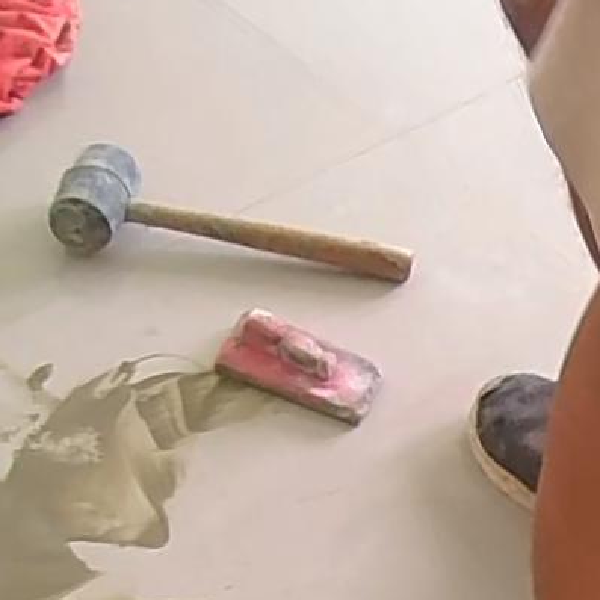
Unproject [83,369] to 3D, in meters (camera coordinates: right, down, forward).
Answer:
(-0.162, 0.053, 0.680)

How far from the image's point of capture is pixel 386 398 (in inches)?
26.58

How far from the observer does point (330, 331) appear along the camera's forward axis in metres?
0.732

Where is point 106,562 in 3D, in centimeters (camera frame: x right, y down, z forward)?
(-12.6, 17.2, 57.8)

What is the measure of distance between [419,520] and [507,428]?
91 mm

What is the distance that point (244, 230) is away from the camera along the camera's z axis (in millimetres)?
763

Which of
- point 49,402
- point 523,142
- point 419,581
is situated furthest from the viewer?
point 523,142

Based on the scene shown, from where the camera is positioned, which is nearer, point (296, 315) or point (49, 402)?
point (49, 402)

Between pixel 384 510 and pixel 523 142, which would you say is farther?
pixel 523 142

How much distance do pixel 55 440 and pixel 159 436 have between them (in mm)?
73

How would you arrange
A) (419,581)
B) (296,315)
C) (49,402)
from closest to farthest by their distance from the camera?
(419,581), (49,402), (296,315)

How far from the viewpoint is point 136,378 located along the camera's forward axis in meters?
0.682

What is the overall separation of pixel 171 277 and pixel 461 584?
0.349 metres

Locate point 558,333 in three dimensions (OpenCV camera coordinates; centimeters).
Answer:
(20.5, 2.8, 72.7)

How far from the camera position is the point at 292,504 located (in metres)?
0.623

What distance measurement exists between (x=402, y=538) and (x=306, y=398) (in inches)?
5.08

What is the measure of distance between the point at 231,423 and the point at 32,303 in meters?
0.194

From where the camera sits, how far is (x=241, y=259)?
77.0 cm

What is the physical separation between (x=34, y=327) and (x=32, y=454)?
0.379ft

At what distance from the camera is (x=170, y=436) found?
2.140ft

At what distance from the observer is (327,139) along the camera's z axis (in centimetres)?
198.5

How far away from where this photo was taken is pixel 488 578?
1.930 ft

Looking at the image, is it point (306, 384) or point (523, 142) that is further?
point (523, 142)
